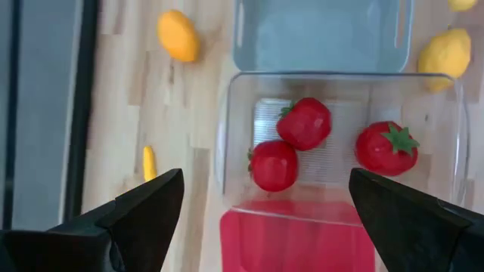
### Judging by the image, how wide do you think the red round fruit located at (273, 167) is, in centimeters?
6.0 cm

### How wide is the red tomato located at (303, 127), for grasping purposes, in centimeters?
6.2 cm

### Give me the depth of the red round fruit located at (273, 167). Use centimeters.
30.1 cm

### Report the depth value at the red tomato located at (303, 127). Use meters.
0.296 m

